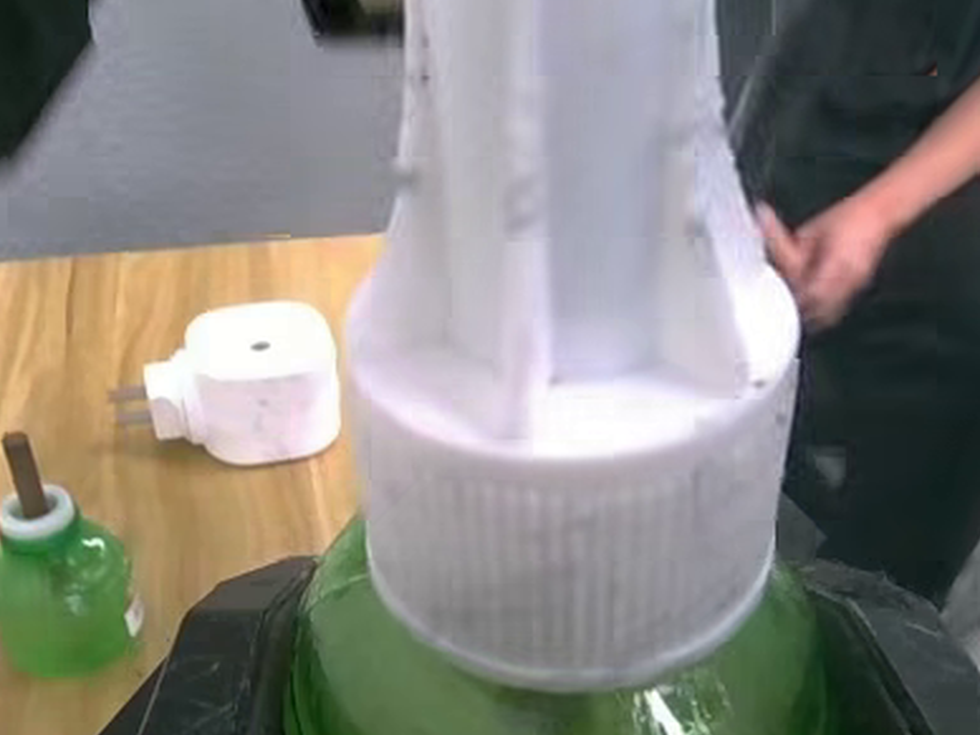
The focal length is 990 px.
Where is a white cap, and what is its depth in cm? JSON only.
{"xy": [572, 332], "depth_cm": 5.5}
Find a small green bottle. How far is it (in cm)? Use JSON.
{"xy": [56, 589], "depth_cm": 27.5}
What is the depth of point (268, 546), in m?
0.326
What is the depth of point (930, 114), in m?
0.898
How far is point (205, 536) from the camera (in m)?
0.331
